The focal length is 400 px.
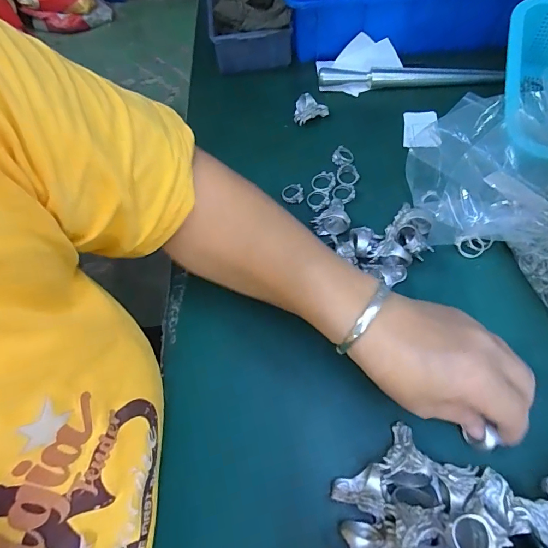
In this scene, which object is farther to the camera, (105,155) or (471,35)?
(471,35)

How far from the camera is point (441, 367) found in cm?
23.6

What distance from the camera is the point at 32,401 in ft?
0.60

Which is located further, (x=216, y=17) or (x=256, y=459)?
(x=216, y=17)

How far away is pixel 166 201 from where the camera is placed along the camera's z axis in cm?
25.2

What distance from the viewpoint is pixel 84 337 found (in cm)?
19.9

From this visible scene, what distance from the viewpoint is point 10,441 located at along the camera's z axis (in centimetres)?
17.9

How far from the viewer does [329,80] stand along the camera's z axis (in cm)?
44.0

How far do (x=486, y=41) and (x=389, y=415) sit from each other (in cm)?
45.9

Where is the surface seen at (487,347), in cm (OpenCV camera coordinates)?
(12.8, 4.3, 23.9)

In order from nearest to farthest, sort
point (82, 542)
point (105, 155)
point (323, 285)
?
point (105, 155) → point (82, 542) → point (323, 285)

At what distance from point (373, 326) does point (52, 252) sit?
0.18 metres

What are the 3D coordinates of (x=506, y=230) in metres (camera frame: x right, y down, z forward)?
(0.198, -0.038, 0.326)

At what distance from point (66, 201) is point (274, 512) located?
0.24 m

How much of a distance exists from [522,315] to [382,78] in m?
0.29

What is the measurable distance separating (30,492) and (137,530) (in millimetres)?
72

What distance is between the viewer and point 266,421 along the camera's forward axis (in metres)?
0.32

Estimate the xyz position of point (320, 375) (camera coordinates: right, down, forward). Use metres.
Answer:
(0.037, 0.075, 0.319)

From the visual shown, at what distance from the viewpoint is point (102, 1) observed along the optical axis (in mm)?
2031

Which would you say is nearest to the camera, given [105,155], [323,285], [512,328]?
[105,155]

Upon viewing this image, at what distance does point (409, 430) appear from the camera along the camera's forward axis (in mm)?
291

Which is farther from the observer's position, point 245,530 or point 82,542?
point 245,530

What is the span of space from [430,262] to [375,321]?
13.2 cm
